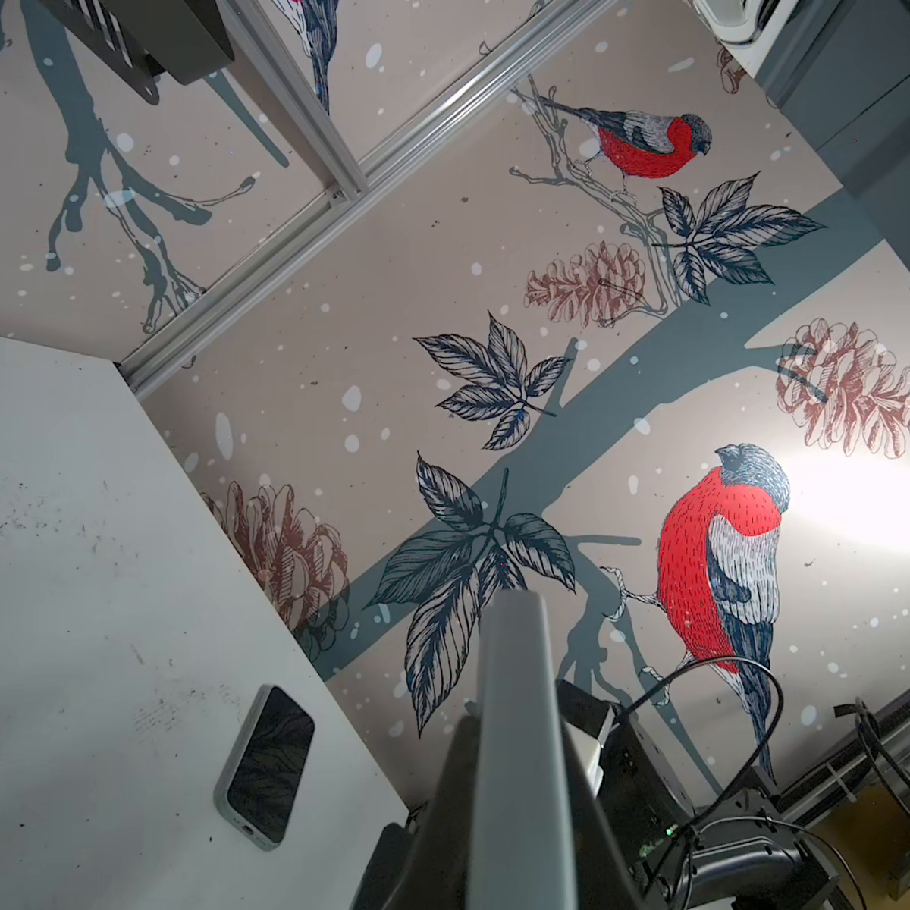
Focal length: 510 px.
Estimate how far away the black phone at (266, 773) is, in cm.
50.3
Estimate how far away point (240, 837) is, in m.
0.452
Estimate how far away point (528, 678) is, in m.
0.081
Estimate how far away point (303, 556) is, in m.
0.754
